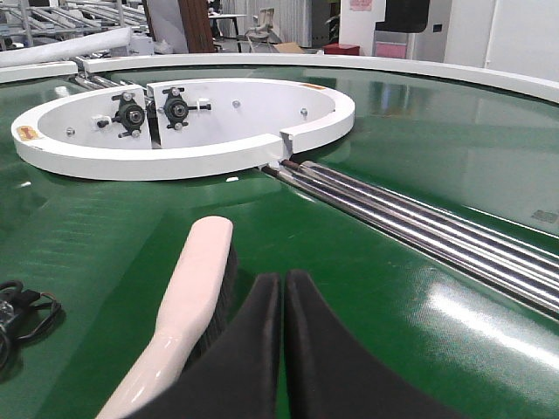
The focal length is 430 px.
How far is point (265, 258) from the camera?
0.43m

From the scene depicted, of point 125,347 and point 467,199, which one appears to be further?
point 467,199

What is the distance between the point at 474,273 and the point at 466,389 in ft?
0.47

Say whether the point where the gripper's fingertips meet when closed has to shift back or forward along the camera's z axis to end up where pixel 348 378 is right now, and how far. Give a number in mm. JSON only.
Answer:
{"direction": "back", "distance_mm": 52}

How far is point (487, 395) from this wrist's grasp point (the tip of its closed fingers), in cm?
23.1

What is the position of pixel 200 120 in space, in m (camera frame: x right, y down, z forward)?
(-0.207, -0.193, 1.123)

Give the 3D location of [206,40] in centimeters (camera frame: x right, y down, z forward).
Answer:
(-34.1, -71.1, 200.5)

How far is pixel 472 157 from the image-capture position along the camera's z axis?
0.69 m

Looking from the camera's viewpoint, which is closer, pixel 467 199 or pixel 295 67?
pixel 467 199

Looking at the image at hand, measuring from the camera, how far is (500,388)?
28.4 centimetres

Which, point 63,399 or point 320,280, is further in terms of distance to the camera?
point 320,280

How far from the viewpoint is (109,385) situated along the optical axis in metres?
0.29

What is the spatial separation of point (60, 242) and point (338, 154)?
435mm

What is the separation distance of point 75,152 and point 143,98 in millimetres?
461

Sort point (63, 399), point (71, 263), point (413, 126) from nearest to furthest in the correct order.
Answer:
point (63, 399)
point (71, 263)
point (413, 126)

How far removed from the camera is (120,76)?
4.668ft

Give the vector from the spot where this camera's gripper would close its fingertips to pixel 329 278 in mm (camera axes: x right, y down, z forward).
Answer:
(45, 48, 277)

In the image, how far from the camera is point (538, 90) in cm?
104.6

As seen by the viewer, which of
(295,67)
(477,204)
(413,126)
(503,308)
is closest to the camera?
(503,308)

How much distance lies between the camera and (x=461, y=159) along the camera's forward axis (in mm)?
686

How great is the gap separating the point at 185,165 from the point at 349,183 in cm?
22.9

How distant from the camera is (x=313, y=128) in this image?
70.2 centimetres

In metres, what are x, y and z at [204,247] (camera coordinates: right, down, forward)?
(-0.060, 0.042, 0.343)

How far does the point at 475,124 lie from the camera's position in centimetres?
86.3

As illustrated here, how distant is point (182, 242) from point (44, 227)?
0.17 metres

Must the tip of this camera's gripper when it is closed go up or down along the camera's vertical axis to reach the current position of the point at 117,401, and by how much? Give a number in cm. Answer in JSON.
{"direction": "down", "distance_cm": 6.4}

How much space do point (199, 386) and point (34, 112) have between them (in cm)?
89.0
